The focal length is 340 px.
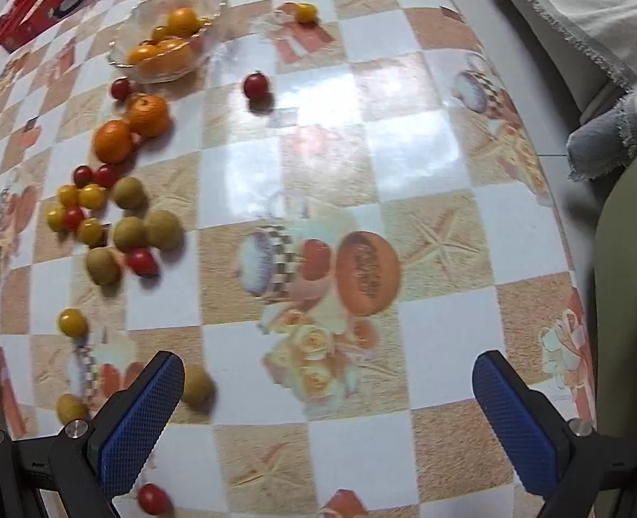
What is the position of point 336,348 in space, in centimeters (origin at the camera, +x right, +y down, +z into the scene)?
(1.1, 5.4, 20.1)

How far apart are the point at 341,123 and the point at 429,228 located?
10.2 cm

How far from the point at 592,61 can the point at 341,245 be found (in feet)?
2.667

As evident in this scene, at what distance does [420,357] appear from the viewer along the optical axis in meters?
0.192

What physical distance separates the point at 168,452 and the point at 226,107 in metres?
0.266

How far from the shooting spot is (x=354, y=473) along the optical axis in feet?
0.589

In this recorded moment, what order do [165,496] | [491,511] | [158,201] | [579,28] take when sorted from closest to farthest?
[491,511], [165,496], [158,201], [579,28]

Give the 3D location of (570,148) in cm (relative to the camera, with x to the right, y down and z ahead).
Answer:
(59.5, -26.2, 62.2)

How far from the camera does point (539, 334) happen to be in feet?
0.587

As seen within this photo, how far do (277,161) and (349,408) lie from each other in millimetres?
172

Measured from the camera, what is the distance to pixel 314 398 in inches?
7.68

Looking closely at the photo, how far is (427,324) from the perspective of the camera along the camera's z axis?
0.644 feet

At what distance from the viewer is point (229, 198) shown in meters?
0.234

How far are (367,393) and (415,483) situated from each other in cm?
6.8

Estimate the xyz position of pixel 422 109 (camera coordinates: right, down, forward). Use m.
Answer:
(0.077, -0.111, 0.230)

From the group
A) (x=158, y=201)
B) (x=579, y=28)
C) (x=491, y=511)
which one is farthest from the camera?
(x=579, y=28)

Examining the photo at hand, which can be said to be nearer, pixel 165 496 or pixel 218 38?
pixel 165 496

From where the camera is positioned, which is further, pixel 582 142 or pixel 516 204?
pixel 582 142

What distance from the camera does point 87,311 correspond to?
8.84 inches

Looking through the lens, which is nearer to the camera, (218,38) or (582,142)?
(218,38)

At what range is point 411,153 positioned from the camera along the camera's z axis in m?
0.224

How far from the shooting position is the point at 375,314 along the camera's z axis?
203 millimetres
